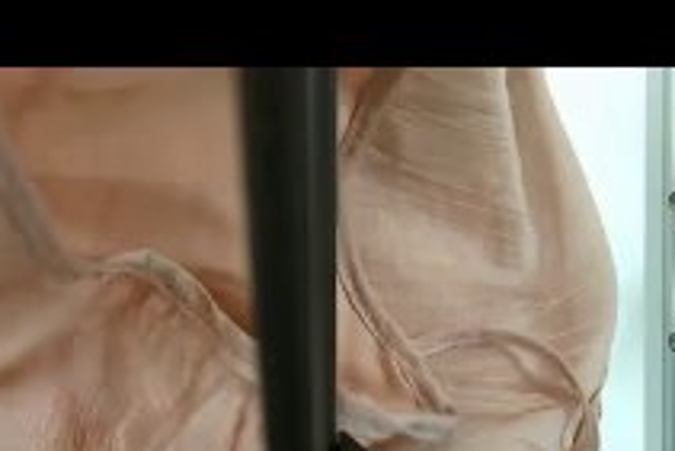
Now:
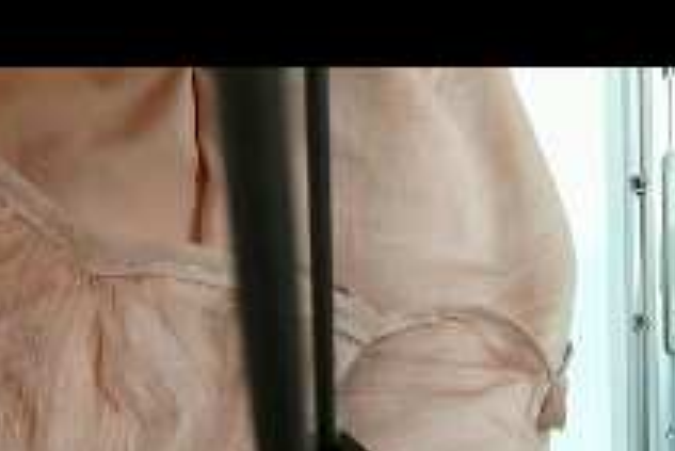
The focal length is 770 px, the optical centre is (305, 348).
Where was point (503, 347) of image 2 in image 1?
[538, 372]
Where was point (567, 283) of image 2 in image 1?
[607, 309]
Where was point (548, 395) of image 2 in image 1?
[581, 423]
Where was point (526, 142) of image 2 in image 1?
[571, 167]
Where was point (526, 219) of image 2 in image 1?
[568, 244]
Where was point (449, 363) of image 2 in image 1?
[487, 386]
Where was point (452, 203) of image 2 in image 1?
[495, 226]
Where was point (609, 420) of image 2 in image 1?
[642, 446]
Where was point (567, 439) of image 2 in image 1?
out of view
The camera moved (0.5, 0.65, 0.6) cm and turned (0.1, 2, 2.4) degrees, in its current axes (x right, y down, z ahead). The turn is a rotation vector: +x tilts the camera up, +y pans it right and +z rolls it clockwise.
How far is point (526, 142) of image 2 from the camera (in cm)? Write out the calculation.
In image 1: (571, 167)
Lens distortion: small
With the camera's turn undone = (571, 167) rotated by (-0.1, -2, -2.4) degrees = (534, 160)
Parallax in y = 160 - 142 = 18 px
Pixels from centre = 160 - 348 = -188 px
Depth = (focal length · move down - pixels from centre · move ahead) / parallax = (770 · 0.65 - (-188) · 0.6) / 18 = (500.5 - (-112.8)) / 18 = 613.3 / 18 = 34.1 cm
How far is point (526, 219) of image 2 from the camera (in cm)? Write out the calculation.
In image 1: (568, 244)
Lens distortion: small
With the camera's turn undone = (568, 244) rotated by (-0.1, -2, -2.4) degrees = (534, 236)
Parallax in y = 236 - 219 = 17 px
Pixels from centre = 236 - 348 = -112 px
Depth = (focal length · move down - pixels from centre · move ahead) / parallax = (770 · 0.65 - (-112) · 0.6) / 17 = (500.5 - (-67.2)) / 17 = 567.7 / 17 = 33.4 cm
